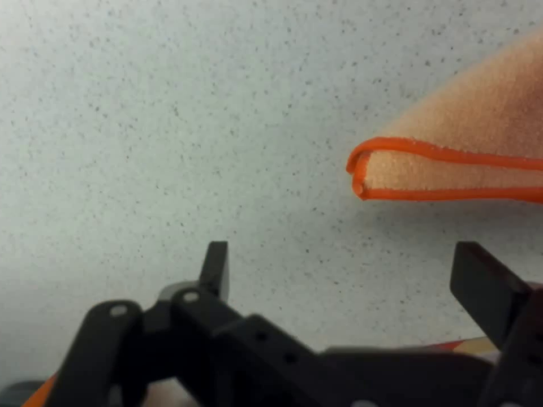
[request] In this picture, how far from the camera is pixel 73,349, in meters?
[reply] 0.093 m
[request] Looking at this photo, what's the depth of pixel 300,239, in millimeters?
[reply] 255 mm
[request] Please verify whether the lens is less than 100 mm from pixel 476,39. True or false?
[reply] false
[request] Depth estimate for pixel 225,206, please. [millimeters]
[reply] 256 mm
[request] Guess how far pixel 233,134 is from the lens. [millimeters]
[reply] 230 mm
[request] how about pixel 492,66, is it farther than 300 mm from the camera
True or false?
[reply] false
